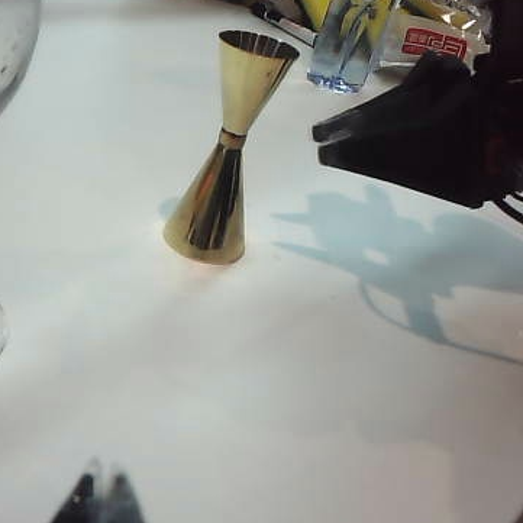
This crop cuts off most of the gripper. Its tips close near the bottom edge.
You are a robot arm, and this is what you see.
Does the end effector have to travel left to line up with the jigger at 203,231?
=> No.
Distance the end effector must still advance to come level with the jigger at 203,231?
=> 272 millimetres.
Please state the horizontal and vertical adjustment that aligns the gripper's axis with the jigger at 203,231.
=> Right 29 millimetres, down 103 millimetres.
